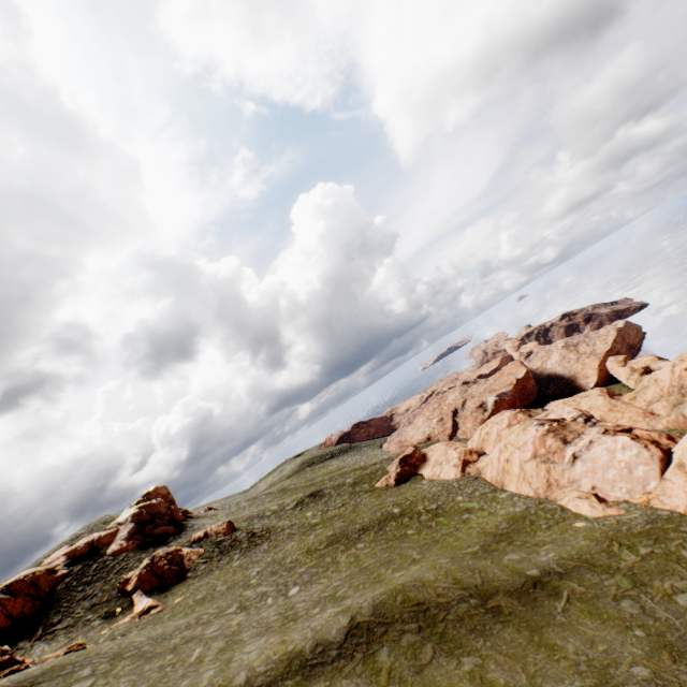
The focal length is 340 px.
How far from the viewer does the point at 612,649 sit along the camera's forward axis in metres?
13.4

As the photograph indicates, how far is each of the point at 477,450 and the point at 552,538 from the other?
84.6 ft

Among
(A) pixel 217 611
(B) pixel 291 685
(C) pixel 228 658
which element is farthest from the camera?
(A) pixel 217 611

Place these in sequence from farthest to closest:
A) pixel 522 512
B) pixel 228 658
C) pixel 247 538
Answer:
pixel 247 538
pixel 522 512
pixel 228 658

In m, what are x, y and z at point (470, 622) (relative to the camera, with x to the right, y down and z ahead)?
(6.12, 13.41, 16.53)

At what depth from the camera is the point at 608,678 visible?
12227mm

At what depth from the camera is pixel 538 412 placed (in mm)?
49656

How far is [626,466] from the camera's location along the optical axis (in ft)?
89.7

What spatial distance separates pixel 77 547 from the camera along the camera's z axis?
41562mm

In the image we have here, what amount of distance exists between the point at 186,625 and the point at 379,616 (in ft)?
53.8

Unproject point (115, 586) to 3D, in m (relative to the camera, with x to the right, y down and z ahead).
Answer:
(-24.43, 26.03, 36.78)

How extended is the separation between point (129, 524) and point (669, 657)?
171 feet

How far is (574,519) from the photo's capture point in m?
26.0

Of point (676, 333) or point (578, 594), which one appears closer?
point (578, 594)

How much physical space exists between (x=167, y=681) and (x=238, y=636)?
14.4 ft

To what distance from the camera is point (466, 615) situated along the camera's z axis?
16.9 meters

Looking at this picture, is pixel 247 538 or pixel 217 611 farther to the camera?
pixel 247 538

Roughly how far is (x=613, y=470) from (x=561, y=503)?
16.1 feet

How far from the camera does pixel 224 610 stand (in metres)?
26.6

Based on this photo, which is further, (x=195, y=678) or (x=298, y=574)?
(x=298, y=574)

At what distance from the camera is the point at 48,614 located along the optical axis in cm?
3431

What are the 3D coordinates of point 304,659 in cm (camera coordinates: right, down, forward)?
(-180, 1449, 1575)

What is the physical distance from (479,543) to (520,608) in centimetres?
908
